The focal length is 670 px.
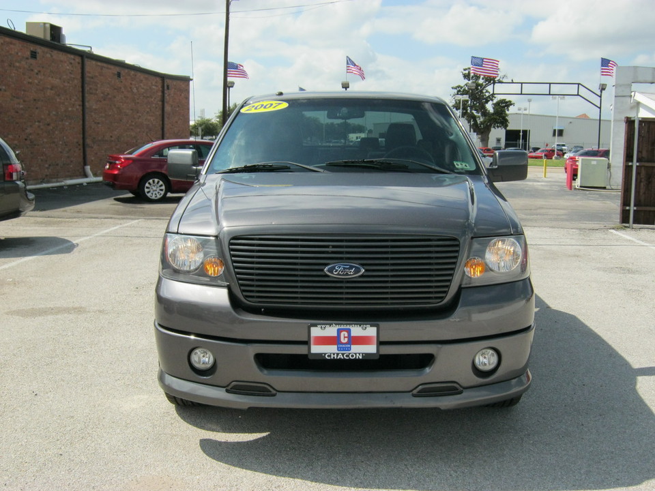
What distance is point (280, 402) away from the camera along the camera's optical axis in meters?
2.98

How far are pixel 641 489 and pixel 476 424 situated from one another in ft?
2.92

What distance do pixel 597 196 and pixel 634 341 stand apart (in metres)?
16.8

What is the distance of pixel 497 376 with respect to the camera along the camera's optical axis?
3.11m

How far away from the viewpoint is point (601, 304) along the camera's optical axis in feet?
21.1

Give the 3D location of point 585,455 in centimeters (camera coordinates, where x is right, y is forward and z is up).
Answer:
(125, 323, -101)

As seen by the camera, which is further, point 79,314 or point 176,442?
point 79,314

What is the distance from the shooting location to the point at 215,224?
3.21 meters

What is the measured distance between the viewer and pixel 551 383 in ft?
13.8

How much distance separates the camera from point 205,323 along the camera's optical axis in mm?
3043

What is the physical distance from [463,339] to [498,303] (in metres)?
0.24

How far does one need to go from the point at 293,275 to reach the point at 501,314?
38.4 inches

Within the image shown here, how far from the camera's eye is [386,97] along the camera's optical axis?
4840 mm

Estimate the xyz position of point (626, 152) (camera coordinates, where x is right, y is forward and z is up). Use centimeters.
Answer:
(536, 1197, 167)

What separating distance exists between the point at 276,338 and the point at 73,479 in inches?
43.2

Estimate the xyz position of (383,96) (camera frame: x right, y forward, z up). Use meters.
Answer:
(0.40, 4.87, 1.09)

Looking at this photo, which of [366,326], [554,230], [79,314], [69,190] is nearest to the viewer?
[366,326]

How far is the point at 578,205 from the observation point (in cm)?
1722

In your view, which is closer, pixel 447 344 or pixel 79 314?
pixel 447 344

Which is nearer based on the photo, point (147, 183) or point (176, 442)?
point (176, 442)

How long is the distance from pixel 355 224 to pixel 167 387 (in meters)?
1.19

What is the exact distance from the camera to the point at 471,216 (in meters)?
3.26

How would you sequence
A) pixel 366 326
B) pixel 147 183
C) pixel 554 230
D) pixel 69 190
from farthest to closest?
1. pixel 69 190
2. pixel 147 183
3. pixel 554 230
4. pixel 366 326
